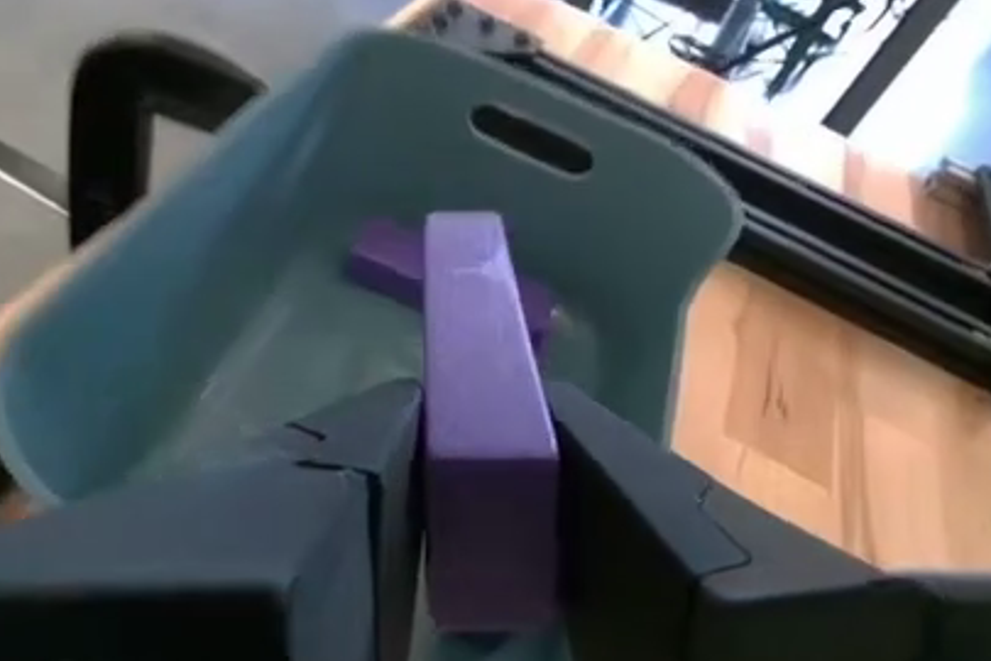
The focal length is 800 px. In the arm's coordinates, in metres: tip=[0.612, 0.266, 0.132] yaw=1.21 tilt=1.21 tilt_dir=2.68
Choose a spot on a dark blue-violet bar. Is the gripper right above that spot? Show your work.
Dark blue-violet bar: pixel (475, 397)
Spot straight below the gripper: (477, 421)
Gap right in the image ≈ -0.006 m
Gap up in the image ≈ -0.010 m (measured in the arm's xy plane; from this camera angle, the point appears above the landing spot)
Image right, in the arm's axes = (cos(yaw), sin(yaw)) = (cos(1.21), sin(1.21)) = (0.353, 0.936)
Image up, in the arm's axes = (-sin(yaw), cos(yaw)) = (-0.936, 0.353)
Move = gap right × image right + gap up × image up = -0.006 × (0.353, 0.936) + (-0.010) × (-0.936, 0.353) = (0.007, -0.009) m
New position = tip + move = (0.612, 0.266) + (0.007, -0.009) = (0.619, 0.257) m
Distance to move = √(0.007² + (-0.009)²) = 0.011 m
Lined up (within 0.02 m)? 0.011 < 0.02, so yes
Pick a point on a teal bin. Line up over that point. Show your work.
Teal bin: pixel (351, 138)
Spot straight below the gripper: (477, 421)
Gap right in the image ≈ -0.014 m
Gap up in the image ≈ 0.168 m
Image right, in the arm's axes = (cos(yaw), sin(yaw)) = (cos(1.21), sin(1.21)) = (0.353, 0.936)
Image up, in the arm's axes = (-sin(yaw), cos(yaw)) = (-0.936, 0.353)
Move = gap right × image right + gap up × image up = -0.014 × (0.353, 0.936) + 0.168 × (-0.936, 0.353) = (-0.162, 0.046) m
New position = tip + move = (0.612, 0.266) + (-0.162, 0.046) = (0.450, 0.312) m
Distance to move = √((-0.162)² + 0.046²) = 0.168 m
Lined up already (within 0.02 m)? 0.168 ≥ 0.02, so no
